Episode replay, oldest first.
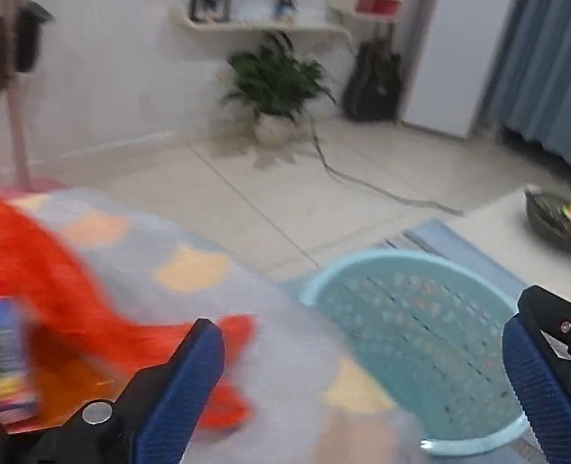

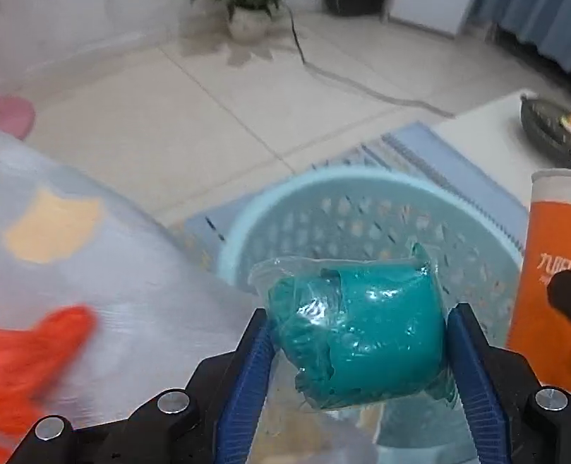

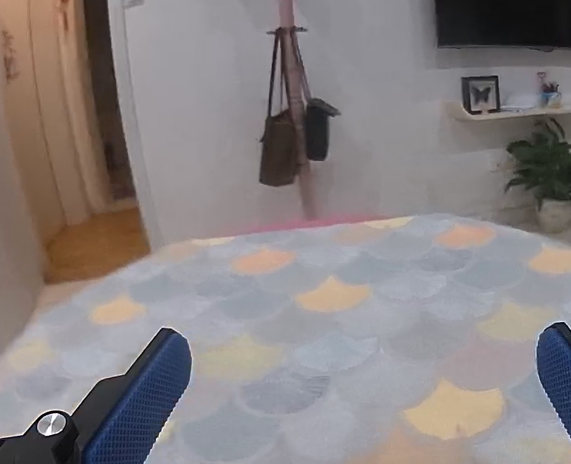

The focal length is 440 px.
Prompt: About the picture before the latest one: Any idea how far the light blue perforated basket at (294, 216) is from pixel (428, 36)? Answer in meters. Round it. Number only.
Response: 2.4

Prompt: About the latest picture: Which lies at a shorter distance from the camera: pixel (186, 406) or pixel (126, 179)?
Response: pixel (186, 406)

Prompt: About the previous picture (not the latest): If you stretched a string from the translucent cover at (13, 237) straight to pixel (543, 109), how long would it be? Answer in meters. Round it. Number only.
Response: 1.2

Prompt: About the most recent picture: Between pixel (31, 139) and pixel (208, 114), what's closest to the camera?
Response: pixel (208, 114)

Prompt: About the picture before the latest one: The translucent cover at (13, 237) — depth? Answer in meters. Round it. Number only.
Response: 0.2

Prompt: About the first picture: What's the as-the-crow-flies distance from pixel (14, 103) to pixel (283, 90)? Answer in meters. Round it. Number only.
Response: 1.2

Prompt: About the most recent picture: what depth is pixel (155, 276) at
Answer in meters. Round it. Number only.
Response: 0.4

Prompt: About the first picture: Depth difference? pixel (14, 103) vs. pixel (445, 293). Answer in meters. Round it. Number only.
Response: 0.7

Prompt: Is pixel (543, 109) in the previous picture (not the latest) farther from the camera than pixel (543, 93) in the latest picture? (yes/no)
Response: no

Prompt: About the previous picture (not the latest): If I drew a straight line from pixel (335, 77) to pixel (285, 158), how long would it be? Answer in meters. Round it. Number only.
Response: 0.6

